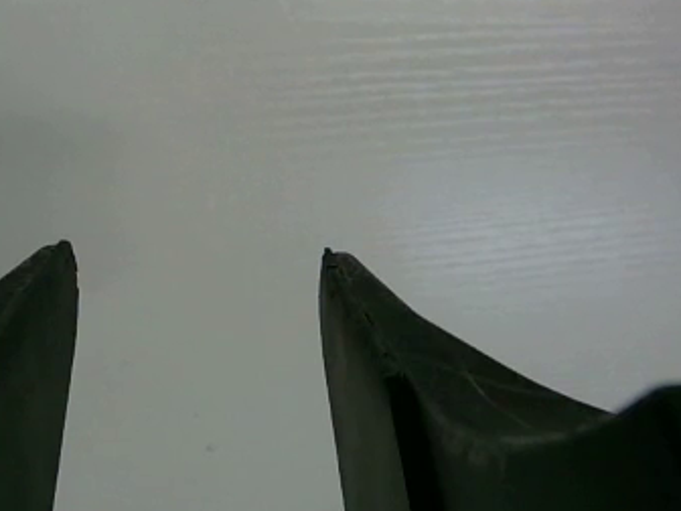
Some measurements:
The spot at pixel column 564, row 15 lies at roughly 11.0 inches from the camera.
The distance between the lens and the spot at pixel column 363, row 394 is 4.2 inches.
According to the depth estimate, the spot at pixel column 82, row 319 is 11.0 inches from the camera.
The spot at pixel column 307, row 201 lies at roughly 11.1 inches from the camera.
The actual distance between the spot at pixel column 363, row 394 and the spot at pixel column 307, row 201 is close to 7.1 inches.
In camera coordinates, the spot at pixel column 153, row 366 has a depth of 11.5 inches.
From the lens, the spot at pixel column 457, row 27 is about 10.7 inches away.
